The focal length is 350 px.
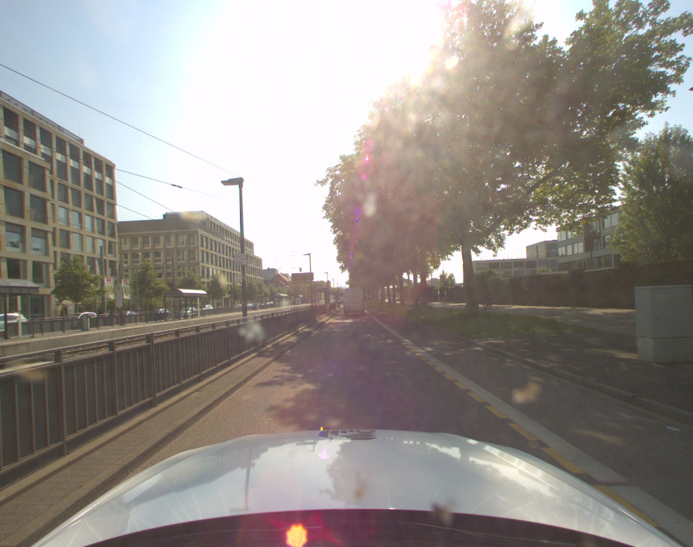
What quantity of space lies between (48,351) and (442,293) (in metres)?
55.8

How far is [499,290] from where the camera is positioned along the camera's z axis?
125 ft

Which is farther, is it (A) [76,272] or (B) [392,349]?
(A) [76,272]

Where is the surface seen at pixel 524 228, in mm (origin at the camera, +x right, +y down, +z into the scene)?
(13152, -3228, 26265)

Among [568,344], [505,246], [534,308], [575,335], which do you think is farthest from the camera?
[505,246]

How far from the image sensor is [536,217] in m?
23.9

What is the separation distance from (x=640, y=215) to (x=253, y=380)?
41.2m

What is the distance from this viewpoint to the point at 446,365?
7.79 meters

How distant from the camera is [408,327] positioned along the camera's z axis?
17899 mm

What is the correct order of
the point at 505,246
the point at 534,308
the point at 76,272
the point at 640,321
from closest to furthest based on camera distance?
1. the point at 640,321
2. the point at 534,308
3. the point at 505,246
4. the point at 76,272

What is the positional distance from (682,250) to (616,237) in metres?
4.77

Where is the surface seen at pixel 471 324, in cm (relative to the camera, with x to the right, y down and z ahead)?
(548, 224, 1531)

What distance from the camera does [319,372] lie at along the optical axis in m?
7.24

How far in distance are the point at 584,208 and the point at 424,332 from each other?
16347mm

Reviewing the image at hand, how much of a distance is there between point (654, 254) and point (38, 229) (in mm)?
62633

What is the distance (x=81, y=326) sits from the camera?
73.2 feet

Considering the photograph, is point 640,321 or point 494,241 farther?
point 494,241

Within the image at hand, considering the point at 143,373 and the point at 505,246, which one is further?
the point at 505,246

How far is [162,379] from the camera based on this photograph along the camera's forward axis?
471 centimetres

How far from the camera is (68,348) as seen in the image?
1498 cm

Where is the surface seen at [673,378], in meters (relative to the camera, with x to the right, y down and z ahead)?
(5.16, 1.65, 5.46)

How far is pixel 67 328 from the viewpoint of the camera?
21204mm

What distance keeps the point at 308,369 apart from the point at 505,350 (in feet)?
17.4
